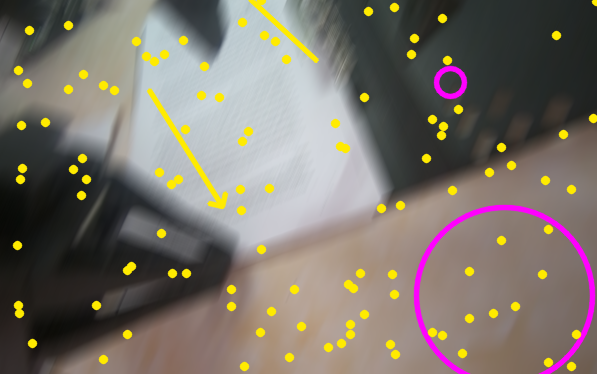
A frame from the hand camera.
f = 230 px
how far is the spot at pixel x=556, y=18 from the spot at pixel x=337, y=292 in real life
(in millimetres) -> 169
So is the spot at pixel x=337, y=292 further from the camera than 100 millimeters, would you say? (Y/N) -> Y
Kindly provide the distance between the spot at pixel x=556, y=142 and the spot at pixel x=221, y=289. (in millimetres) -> 194
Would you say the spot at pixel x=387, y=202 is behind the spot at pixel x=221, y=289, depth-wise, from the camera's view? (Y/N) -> N
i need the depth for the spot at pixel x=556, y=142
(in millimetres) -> 103
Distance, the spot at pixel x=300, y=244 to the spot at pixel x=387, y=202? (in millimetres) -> 56
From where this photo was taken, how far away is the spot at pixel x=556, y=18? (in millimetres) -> 104
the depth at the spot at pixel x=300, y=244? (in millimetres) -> 145
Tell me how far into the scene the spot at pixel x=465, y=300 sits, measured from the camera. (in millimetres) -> 103
